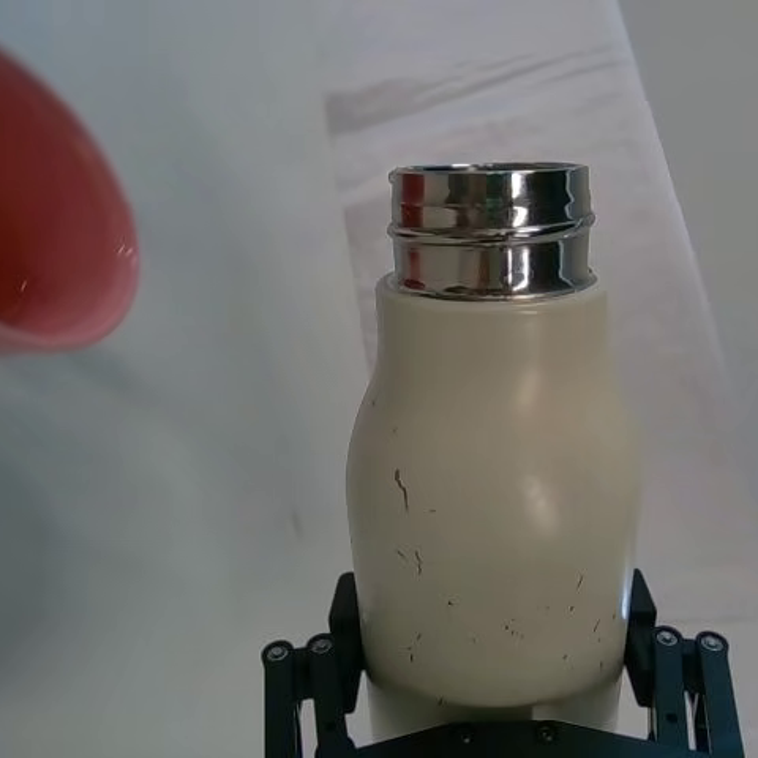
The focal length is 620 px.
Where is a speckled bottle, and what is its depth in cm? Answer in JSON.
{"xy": [495, 480], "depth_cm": 12.0}
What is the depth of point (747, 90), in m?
0.63
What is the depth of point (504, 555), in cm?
12.4
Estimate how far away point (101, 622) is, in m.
0.22
